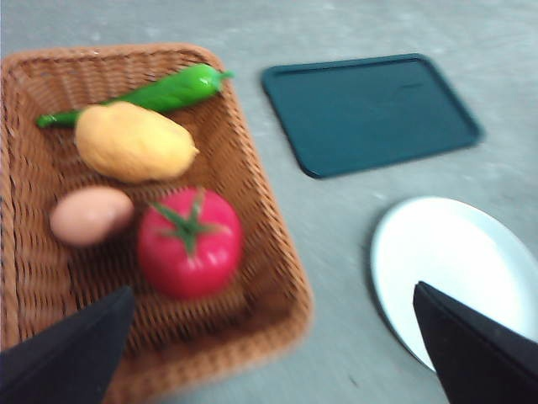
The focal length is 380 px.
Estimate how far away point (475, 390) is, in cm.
9.1
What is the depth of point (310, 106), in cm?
46.3
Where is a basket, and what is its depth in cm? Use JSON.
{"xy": [282, 279], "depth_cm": 29.1}
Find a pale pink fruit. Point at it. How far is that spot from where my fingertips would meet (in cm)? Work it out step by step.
Where the fingertips would meet: at (278, 294), depth: about 12.3 cm
Pale pink fruit: at (92, 214), depth: about 28.9 cm
Ahead = object depth - fingertip depth = 28.9 - 12.3 = 16.6 cm
Right of the fingertips: about -13.9 cm
Down from the fingertips: about -2.1 cm
Total distance = sqrt(ahead^2 + right^2 + down^2) = sqrt(16.6^2 + (-13.9)^2 + (-2.1)^2) = 21.8 cm
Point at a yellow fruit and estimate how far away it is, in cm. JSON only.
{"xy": [134, 143], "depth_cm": 30.5}
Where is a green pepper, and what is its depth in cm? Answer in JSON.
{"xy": [167, 92], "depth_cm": 35.0}
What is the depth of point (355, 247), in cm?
38.2
